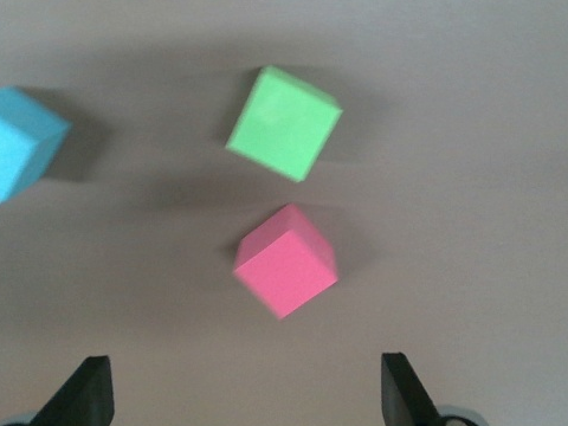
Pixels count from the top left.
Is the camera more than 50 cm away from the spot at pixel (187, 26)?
No.
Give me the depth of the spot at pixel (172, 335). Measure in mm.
483 mm.
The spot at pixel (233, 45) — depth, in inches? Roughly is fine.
14 in.
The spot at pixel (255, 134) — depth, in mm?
345 mm.
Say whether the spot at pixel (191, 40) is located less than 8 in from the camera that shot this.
No.
